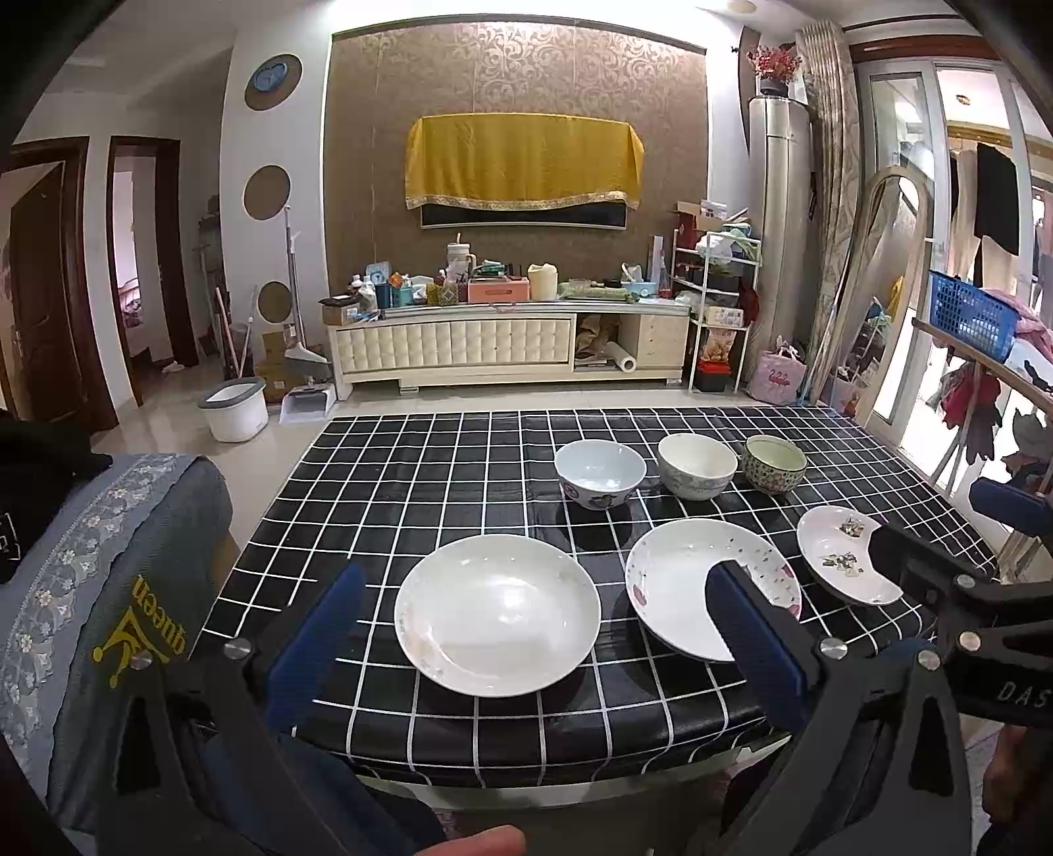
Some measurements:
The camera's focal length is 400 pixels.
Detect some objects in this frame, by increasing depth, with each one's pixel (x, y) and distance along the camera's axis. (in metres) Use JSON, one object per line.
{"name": "white plate", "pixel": [487, 615], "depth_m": 0.338}
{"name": "white plate", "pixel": [667, 569], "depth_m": 0.385}
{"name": "white bowl", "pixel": [595, 474], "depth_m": 0.514}
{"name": "white bowl", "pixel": [693, 467], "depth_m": 0.535}
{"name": "green bowl", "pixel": [772, 465], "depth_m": 0.541}
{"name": "white trash bin", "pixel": [235, 411], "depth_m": 1.324}
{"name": "yellow cloth", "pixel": [481, 160], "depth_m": 1.551}
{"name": "orange box", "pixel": [276, 343], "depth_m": 1.602}
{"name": "white dustpan", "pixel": [313, 401], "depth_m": 1.645}
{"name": "orange box", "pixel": [703, 224], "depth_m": 1.648}
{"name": "orange box", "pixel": [512, 290], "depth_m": 1.652}
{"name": "white TV cabinet", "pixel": [460, 344], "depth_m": 1.740}
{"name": "pink bag", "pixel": [777, 378], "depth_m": 1.762}

